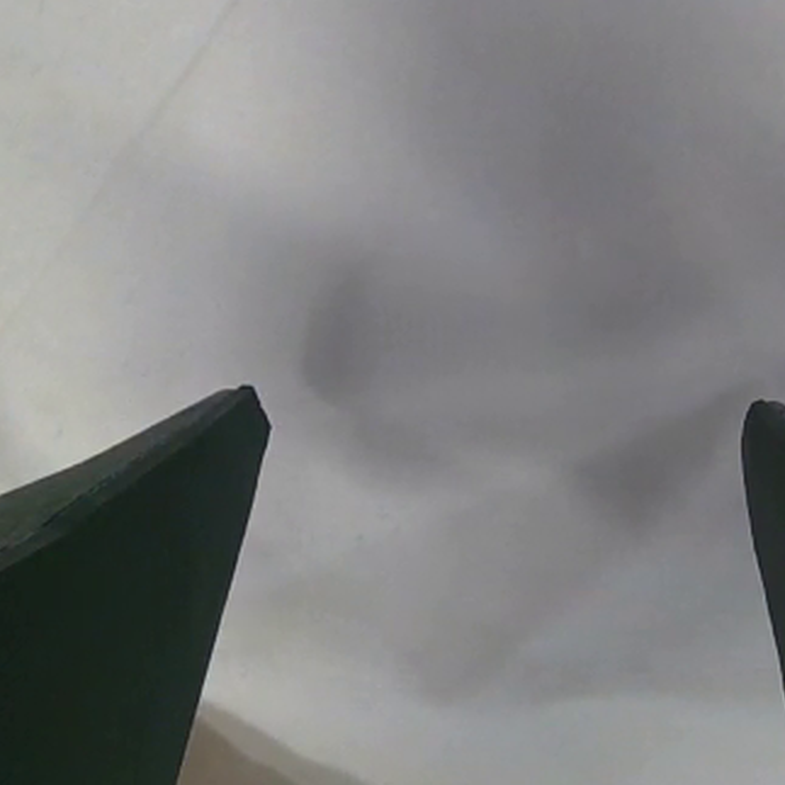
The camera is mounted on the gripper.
Question: Can you tell me the distance from the gripper's fingers to the fabric at (526, 93) (cm)? Roughly is fine. Return JSON.
Answer: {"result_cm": 6}

